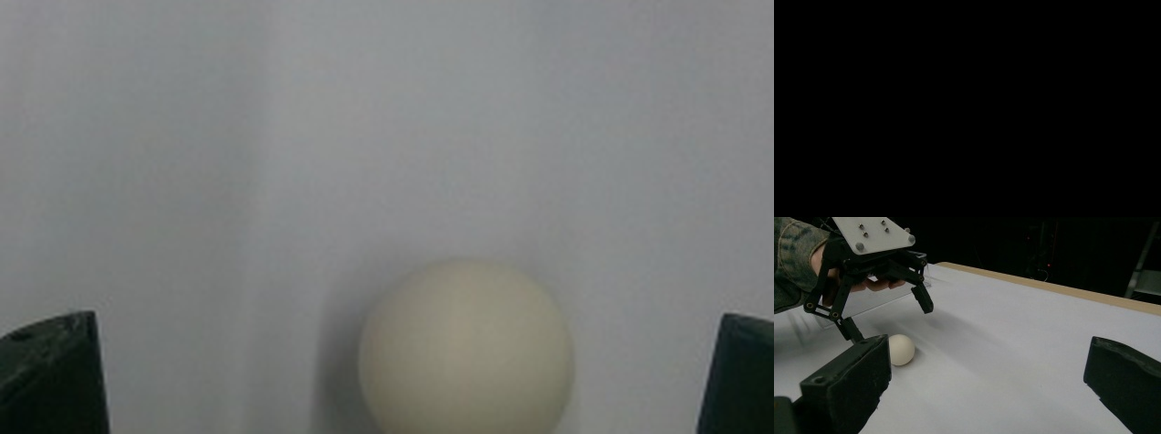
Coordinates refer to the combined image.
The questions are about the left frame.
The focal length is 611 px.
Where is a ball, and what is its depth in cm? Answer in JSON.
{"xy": [467, 364], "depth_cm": 10.2}
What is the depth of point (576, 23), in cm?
15.0
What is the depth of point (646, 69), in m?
0.147
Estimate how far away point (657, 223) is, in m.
0.142
